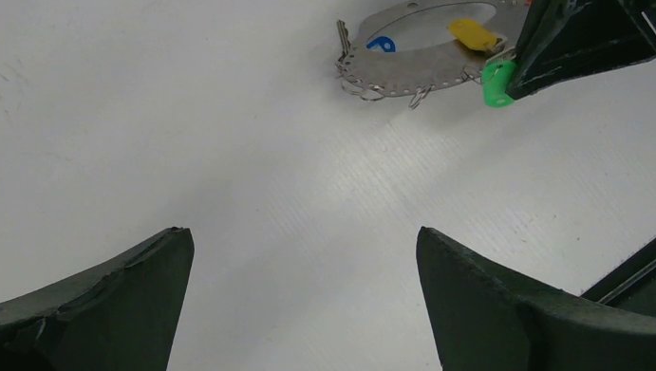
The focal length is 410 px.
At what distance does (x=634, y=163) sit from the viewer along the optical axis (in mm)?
370

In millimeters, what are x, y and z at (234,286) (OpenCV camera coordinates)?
(-85, 91, 367)

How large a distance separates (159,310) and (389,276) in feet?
0.91

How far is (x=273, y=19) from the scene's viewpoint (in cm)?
36.3

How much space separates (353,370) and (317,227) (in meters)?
0.13

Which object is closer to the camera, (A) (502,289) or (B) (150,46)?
(A) (502,289)

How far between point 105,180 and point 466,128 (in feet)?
1.07

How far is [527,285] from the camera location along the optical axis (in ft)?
0.31

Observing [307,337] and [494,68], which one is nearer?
[494,68]

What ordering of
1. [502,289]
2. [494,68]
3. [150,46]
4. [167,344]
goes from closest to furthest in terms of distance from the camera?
1. [502,289]
2. [167,344]
3. [494,68]
4. [150,46]

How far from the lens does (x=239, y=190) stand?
0.36m

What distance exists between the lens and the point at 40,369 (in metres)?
0.06

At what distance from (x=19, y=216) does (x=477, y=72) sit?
0.41m

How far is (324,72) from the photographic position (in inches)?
14.36

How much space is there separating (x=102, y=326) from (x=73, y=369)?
0.037ft

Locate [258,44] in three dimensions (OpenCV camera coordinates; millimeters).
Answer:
(-62, -126, 363)

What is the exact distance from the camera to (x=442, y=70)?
0.31 meters

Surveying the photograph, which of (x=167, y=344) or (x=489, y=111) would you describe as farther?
(x=489, y=111)

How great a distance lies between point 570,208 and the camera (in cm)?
37.0

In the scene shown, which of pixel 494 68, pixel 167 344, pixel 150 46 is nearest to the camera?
pixel 167 344

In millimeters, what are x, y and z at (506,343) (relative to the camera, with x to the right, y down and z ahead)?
(35, 31, 83)

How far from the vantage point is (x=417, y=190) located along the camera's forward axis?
1.207ft

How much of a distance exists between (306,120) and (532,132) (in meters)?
0.20
